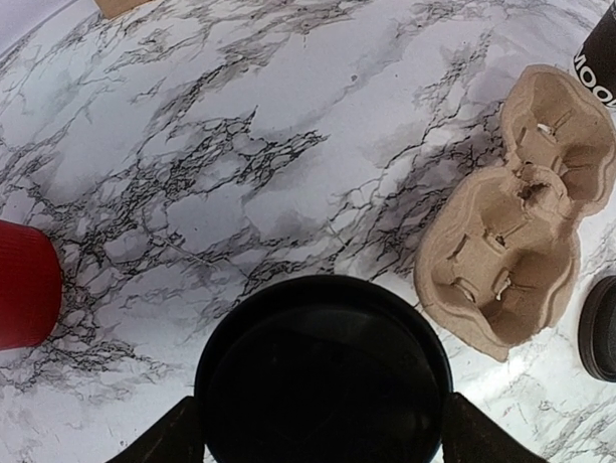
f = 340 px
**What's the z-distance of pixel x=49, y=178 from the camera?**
It's roughly 9.5 inches from the lens.

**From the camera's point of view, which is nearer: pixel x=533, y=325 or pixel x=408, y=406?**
Should be pixel x=408, y=406.

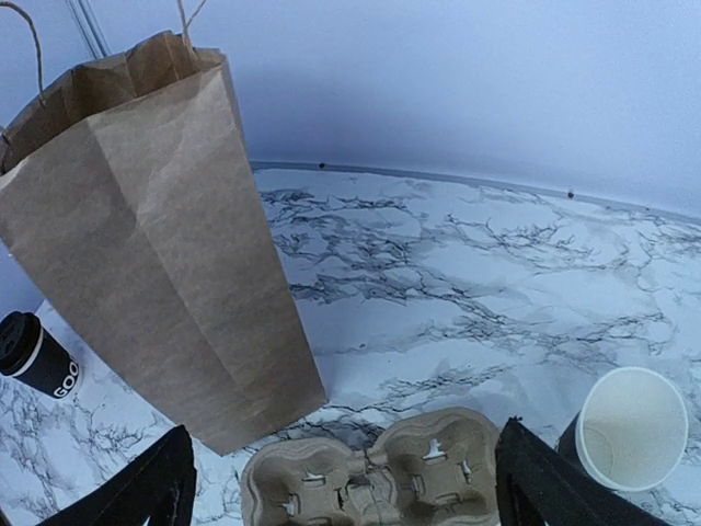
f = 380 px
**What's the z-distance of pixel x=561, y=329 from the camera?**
It's roughly 13.7 inches from the lens.

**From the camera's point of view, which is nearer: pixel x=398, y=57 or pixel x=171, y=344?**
Should be pixel x=171, y=344.

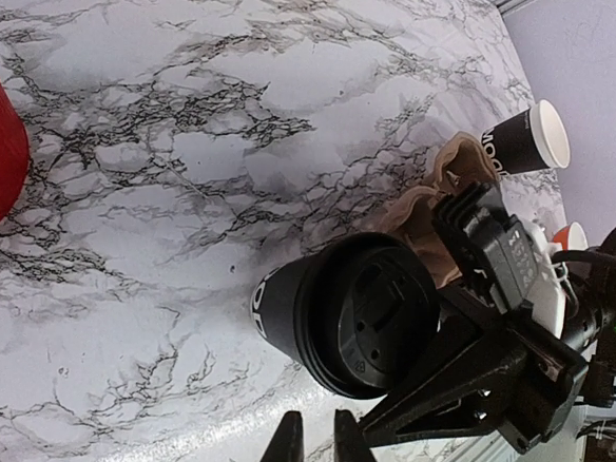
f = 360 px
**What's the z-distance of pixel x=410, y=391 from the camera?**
It's roughly 6.2 inches from the lens.

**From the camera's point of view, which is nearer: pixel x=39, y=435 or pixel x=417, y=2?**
Should be pixel x=39, y=435.

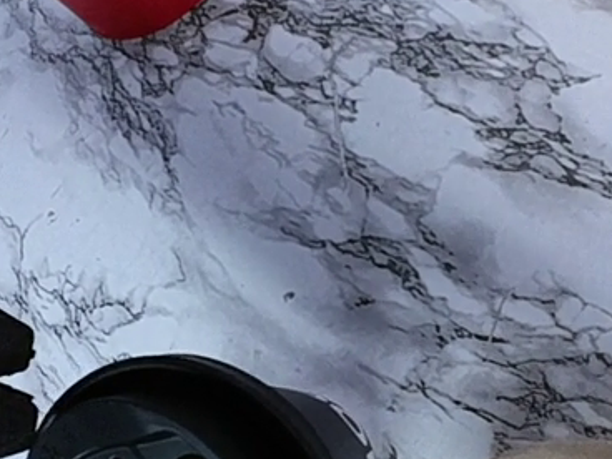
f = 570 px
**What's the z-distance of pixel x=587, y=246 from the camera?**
It's roughly 8.1 inches from the lens.

